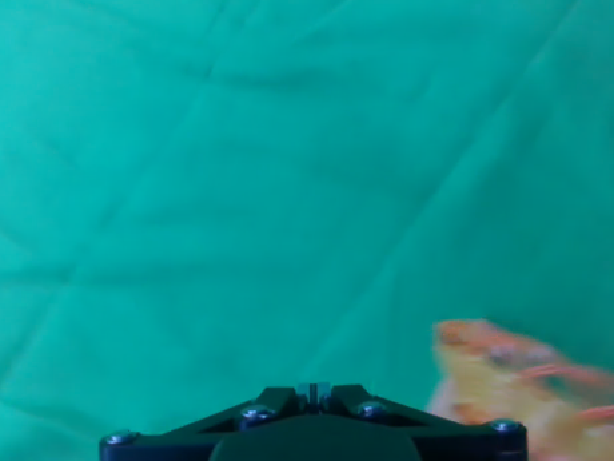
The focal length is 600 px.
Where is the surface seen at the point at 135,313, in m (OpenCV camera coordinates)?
(-0.127, 0.061, 0.451)

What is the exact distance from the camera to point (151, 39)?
44.0 centimetres

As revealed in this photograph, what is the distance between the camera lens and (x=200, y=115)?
0.43 meters

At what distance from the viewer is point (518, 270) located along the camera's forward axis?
39.8cm

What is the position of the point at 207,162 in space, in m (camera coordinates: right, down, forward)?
(-0.071, -0.049, 0.436)

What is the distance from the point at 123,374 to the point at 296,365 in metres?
0.13

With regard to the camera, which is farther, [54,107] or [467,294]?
[54,107]

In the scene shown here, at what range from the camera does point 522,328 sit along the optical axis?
0.40 meters

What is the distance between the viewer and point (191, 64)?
43.5 centimetres

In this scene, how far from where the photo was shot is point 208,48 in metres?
0.43

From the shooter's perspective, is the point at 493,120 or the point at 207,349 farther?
the point at 207,349

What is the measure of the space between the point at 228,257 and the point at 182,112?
10.9 cm

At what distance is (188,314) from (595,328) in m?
0.28

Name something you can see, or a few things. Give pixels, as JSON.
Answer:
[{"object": "dish", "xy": [549, 393]}]

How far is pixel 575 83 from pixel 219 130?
24.2 cm

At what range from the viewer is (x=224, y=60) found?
0.43 m

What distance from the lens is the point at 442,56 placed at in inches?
15.84
